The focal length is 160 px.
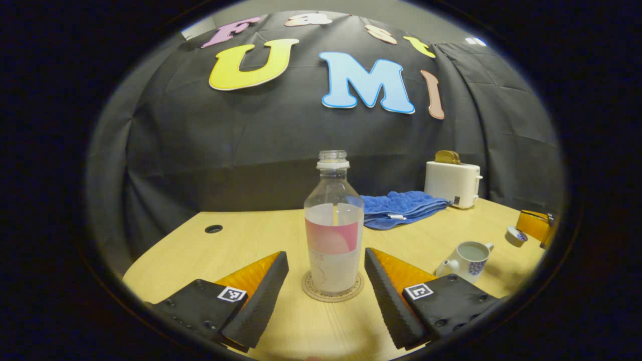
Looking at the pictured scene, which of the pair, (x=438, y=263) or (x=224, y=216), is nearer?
(x=438, y=263)

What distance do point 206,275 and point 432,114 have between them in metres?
0.980

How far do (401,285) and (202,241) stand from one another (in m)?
0.429

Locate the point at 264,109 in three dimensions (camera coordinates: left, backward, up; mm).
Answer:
(186, -452, 273)

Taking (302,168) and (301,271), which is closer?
(301,271)

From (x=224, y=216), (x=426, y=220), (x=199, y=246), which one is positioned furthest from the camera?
(x=224, y=216)

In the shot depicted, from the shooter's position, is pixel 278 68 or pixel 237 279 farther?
pixel 278 68

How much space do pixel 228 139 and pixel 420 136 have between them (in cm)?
73.6

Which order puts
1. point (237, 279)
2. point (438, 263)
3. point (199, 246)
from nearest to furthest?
1. point (237, 279)
2. point (438, 263)
3. point (199, 246)

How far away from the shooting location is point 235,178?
0.473 m

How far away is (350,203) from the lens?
142 millimetres

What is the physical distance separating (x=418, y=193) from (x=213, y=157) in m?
0.766

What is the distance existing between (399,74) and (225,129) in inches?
29.49

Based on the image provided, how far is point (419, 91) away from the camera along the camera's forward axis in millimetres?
522

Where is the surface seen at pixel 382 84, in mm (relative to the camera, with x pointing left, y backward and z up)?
(-243, -488, 436)

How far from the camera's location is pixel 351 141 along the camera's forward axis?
20.42 inches

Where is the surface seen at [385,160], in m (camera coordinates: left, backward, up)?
(-0.239, -0.550, 0.092)

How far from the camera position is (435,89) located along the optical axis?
1.749ft

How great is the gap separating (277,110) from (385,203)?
494mm

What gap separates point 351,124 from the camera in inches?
20.03

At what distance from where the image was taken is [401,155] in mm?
557

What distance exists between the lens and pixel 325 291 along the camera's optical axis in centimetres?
16.6

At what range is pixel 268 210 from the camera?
20.35 inches
